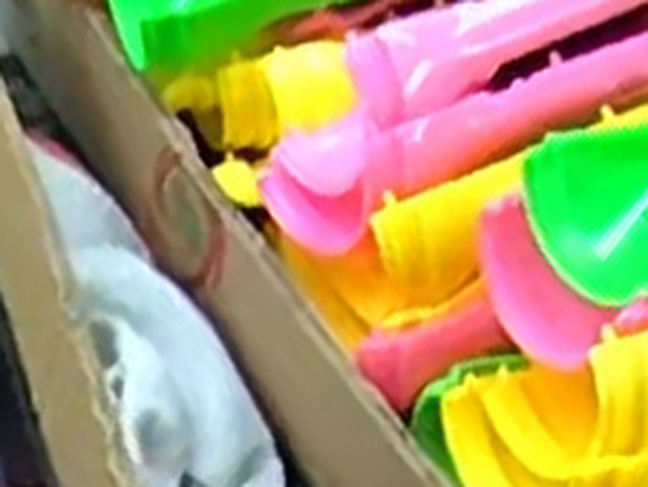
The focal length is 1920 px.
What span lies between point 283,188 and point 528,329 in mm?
82

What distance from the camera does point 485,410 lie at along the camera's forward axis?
1.417ft

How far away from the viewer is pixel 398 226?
1.483 feet

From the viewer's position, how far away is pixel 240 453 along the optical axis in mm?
490

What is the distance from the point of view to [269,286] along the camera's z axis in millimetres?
463

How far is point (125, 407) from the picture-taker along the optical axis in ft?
1.53

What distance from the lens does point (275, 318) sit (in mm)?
465

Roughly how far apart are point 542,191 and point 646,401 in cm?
5.4

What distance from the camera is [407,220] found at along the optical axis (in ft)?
1.48

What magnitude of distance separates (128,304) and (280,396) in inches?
1.93

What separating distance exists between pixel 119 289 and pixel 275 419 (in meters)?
0.06

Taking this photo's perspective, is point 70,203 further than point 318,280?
Yes

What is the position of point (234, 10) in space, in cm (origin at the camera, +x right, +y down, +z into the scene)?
(-2.4, -6.3, 51.4)

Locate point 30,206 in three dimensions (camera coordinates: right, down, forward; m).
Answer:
(-0.078, -0.010, 0.506)

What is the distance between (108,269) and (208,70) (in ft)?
0.20

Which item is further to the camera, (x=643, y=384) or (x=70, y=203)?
(x=70, y=203)

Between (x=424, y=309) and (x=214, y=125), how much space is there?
10.1 centimetres

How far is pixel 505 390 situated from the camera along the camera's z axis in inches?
17.21

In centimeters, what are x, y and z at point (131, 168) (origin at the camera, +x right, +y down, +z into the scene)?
(-5.7, -2.2, 56.3)

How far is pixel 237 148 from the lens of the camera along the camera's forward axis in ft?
1.75

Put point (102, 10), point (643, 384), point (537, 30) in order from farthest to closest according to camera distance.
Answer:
point (102, 10)
point (537, 30)
point (643, 384)

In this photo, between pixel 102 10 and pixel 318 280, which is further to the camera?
pixel 102 10

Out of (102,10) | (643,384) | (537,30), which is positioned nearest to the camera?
(643,384)
